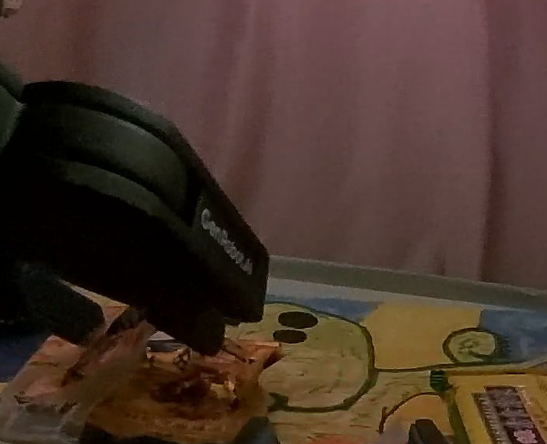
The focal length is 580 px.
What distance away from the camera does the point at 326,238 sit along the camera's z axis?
0.51m

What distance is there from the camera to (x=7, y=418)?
179 mm

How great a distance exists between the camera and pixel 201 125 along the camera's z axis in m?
0.53

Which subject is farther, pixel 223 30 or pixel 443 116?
pixel 223 30

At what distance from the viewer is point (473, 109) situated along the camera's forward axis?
0.45 m

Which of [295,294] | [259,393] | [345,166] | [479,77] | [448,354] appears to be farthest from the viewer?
[345,166]

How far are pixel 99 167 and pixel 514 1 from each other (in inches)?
17.71

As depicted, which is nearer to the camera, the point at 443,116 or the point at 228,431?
the point at 228,431

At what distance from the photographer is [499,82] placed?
0.45 m

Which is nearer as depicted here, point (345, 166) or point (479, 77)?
point (479, 77)

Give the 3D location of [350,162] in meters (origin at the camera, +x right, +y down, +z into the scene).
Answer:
(0.064, -0.051, 0.490)

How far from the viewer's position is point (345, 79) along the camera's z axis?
1.559 feet

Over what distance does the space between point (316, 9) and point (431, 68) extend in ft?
0.35

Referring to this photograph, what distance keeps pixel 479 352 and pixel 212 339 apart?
211mm

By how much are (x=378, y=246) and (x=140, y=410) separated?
0.34 m

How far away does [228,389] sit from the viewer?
0.21 metres

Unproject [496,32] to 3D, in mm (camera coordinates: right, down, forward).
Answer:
(178, -161, 442)

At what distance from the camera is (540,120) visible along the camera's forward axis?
44.9 cm

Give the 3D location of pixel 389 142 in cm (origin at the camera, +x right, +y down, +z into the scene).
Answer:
(9.5, -6.6, 47.6)

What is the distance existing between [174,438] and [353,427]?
0.09 meters

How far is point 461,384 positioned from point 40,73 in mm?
473

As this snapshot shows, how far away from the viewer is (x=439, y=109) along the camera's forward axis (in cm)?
45.6

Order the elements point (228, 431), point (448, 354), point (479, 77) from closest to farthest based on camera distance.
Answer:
point (228, 431), point (448, 354), point (479, 77)
